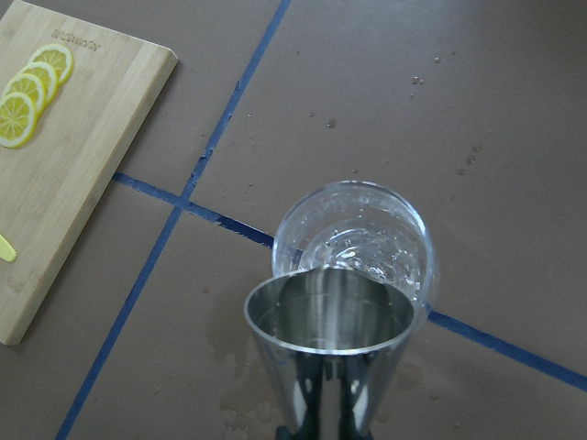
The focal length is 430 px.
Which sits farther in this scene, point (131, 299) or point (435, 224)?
point (131, 299)

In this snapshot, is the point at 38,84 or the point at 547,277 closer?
the point at 547,277

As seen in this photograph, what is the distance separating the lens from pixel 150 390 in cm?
37.2

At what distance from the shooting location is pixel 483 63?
0.384m

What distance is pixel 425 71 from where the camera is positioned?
39.4 cm

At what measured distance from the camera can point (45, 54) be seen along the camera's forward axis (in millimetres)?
469

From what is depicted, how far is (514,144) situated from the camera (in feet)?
1.181

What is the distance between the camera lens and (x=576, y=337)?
31.5cm

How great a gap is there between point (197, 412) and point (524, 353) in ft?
0.867

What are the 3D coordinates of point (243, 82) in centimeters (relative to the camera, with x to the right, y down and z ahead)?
(-5.1, -14.1, 43.1)

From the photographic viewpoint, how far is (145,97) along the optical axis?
434 mm

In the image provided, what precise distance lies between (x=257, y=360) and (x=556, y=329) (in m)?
0.234

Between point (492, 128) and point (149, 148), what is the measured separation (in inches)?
12.78

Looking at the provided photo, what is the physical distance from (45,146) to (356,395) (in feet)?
1.382

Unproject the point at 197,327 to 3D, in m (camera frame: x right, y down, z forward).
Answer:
(-0.085, 0.093, 0.377)

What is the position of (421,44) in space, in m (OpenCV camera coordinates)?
(0.120, -0.168, 0.401)

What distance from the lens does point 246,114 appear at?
1.383 feet

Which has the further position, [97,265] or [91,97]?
[91,97]

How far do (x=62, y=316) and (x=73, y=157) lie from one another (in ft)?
0.518

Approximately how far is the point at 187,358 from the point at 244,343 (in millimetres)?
53

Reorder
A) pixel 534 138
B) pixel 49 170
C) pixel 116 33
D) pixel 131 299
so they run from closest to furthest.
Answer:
pixel 534 138, pixel 131 299, pixel 49 170, pixel 116 33

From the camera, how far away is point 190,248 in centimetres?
39.7

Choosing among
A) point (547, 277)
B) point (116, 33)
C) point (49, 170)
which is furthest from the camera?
point (116, 33)
